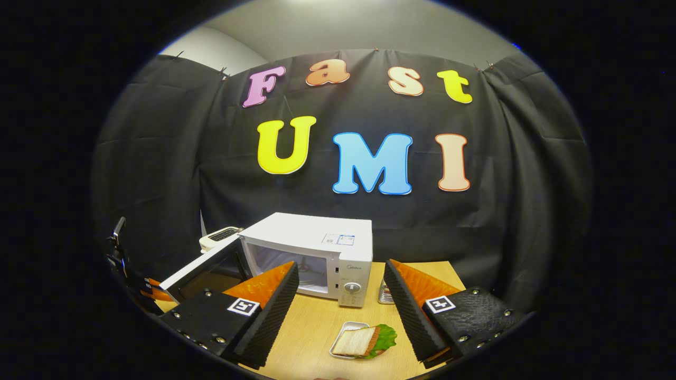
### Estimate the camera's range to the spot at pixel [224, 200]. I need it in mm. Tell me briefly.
Roughly 780 mm from the viewpoint.

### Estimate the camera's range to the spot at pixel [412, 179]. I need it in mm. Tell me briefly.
Roughly 675 mm from the viewpoint.

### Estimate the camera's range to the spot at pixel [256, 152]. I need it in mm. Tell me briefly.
Roughly 727 mm from the viewpoint.

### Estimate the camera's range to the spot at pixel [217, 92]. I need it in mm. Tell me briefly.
Roughly 699 mm from the viewpoint.

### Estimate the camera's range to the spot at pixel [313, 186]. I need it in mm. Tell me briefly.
Roughly 734 mm from the viewpoint.

